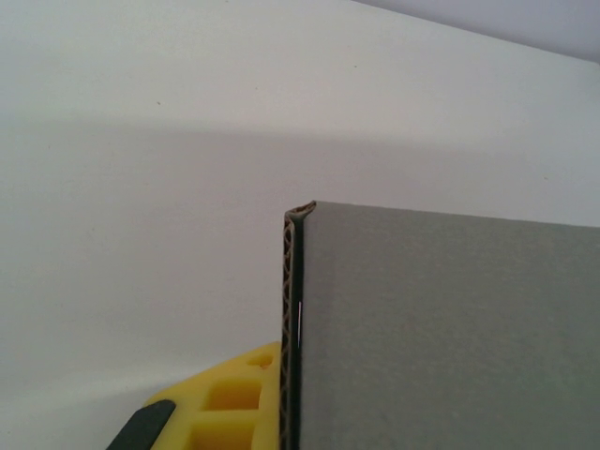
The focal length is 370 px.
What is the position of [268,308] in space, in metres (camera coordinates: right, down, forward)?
(-0.017, 0.049, 0.217)

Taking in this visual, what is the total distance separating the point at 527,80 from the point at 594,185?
0.544ft

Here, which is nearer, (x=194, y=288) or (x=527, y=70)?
(x=194, y=288)

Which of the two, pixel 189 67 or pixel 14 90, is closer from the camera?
pixel 14 90

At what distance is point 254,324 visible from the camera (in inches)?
8.23

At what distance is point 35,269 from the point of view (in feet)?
0.594

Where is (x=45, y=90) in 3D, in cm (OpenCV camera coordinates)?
(-15.6, -8.4, 22.7)

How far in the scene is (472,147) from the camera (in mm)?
371

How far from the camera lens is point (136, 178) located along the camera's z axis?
22.2 cm

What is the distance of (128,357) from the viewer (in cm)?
17.9

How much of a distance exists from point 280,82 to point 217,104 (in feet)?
0.216

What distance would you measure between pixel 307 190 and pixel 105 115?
142 mm

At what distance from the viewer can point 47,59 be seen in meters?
0.237

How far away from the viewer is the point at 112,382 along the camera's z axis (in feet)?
0.565

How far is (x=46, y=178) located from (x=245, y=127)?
5.17 inches

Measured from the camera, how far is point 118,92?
0.806ft

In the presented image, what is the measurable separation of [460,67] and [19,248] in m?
0.467

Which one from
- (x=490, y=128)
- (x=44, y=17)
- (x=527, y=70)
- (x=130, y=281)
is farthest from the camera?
(x=527, y=70)

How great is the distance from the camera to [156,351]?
0.185m

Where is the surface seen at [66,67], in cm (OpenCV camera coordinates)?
(-15.2, -10.4, 24.0)

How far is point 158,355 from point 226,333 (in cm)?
3.6

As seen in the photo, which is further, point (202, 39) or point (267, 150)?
point (202, 39)

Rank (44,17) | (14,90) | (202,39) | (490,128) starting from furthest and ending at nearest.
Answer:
(490,128) → (202,39) → (44,17) → (14,90)
